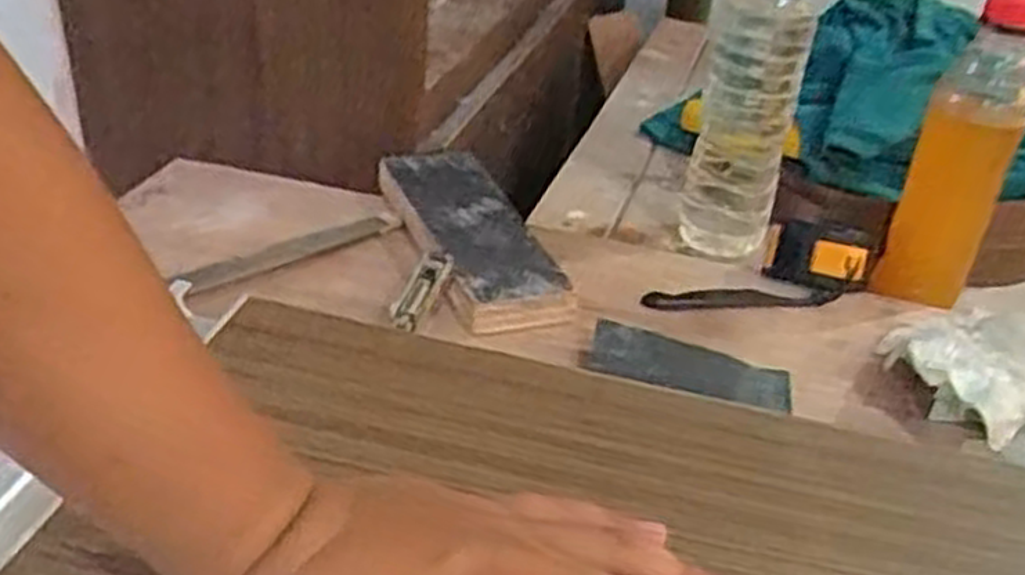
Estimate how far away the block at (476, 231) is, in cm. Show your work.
Opposite edges: (421, 153), (532, 329)
Real size ~ 11.8 cm
Size in pixels = sqrt((532 - 421)**2 + (329 - 153)**2) = 208 px
Focal length ~ 1040 px
Depth = focal length * real size / size in pixels = 1040 * 11.8 / 208 = 59.0 cm
